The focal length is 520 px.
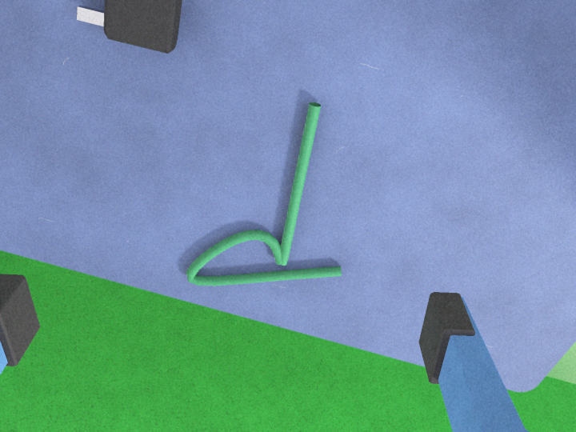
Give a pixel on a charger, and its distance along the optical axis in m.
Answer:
(138, 22), 0.249 m

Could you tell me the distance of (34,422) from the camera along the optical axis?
23.30 inches

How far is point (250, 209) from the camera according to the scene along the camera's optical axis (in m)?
0.320

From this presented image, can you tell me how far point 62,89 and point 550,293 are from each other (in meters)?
0.327

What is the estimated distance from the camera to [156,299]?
2.663 ft

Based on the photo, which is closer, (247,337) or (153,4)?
(153,4)

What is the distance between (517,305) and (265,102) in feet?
0.714

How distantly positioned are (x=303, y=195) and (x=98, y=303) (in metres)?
0.556

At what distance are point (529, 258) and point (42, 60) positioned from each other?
310 mm

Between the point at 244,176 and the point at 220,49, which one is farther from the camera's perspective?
the point at 244,176

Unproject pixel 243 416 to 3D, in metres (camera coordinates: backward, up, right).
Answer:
(-0.688, -0.265, -0.059)

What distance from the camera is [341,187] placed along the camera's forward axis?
1.017 ft

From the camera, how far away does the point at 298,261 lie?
13.36 inches

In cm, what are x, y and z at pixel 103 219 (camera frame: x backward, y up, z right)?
(-32.9, -0.2, -11.7)

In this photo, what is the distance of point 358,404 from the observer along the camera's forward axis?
769mm

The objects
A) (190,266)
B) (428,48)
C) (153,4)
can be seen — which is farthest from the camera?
(190,266)

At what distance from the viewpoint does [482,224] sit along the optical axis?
1.047 ft

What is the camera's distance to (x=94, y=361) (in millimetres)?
684
